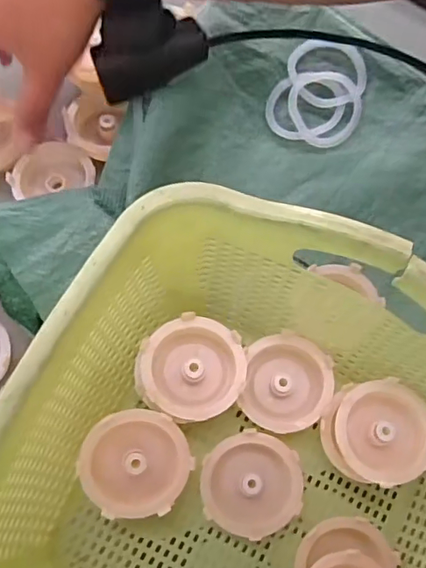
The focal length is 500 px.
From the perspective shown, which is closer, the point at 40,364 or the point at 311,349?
the point at 40,364

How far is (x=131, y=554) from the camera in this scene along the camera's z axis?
271mm

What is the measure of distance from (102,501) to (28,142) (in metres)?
0.245

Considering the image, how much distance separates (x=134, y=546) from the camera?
0.895 ft

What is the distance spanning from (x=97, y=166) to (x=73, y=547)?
26.8cm

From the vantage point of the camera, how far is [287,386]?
0.293 meters

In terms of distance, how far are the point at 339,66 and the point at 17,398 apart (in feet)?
1.144

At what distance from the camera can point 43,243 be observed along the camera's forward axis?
1.072 ft

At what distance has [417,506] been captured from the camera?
28.0 cm

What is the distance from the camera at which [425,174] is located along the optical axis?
381mm

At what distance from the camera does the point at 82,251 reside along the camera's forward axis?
317 millimetres

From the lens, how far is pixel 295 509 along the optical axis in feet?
0.875

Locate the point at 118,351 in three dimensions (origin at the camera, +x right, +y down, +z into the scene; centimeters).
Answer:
(-5.4, 4.2, 29.0)

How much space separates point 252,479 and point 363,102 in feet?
0.964

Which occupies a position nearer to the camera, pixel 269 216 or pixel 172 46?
pixel 269 216

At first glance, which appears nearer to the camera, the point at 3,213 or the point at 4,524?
the point at 4,524

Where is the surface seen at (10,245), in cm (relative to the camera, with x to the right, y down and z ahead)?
(-12.6, -1.9, 32.8)

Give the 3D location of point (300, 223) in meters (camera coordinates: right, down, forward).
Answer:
(0.040, -0.025, 0.238)

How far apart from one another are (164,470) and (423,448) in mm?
148

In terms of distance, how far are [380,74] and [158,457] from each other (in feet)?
1.082

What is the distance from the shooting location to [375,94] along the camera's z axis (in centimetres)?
41.6

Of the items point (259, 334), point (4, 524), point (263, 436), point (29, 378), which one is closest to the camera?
point (29, 378)

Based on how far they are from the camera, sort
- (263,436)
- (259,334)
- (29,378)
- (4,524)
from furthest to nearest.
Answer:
(259,334) → (263,436) → (4,524) → (29,378)
